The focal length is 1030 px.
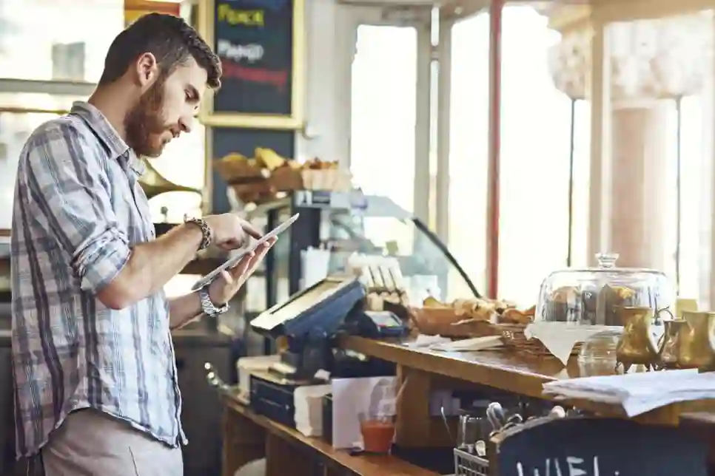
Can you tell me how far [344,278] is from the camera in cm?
315

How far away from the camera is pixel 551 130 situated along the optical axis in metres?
5.21

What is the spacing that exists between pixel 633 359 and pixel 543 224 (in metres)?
3.46

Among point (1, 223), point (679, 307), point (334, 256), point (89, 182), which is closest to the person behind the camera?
point (89, 182)

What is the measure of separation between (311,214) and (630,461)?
2.40m

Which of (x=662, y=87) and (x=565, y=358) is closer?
(x=565, y=358)

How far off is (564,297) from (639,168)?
2734 millimetres

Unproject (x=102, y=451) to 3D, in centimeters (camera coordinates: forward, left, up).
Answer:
(181, 45, -38)

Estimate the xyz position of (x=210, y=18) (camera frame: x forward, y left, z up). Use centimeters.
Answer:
(517, 74, 111)

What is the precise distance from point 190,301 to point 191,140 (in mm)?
3000

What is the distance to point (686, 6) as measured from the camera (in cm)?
438

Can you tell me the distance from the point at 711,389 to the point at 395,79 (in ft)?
13.7

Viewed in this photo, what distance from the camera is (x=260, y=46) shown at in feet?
17.2

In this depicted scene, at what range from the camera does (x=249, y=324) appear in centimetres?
424

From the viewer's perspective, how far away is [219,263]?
4645 mm

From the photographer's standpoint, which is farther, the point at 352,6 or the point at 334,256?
the point at 352,6

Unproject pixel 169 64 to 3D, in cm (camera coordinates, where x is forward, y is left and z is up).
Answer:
(195, 36, 33)

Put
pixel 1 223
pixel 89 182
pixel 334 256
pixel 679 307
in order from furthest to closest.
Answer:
1. pixel 1 223
2. pixel 334 256
3. pixel 679 307
4. pixel 89 182

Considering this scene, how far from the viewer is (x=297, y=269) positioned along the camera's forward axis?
12.8ft

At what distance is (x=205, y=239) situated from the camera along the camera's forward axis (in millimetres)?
1885

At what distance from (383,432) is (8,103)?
3.04 metres

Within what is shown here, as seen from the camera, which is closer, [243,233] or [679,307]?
[243,233]

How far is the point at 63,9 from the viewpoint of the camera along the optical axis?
4.97 metres
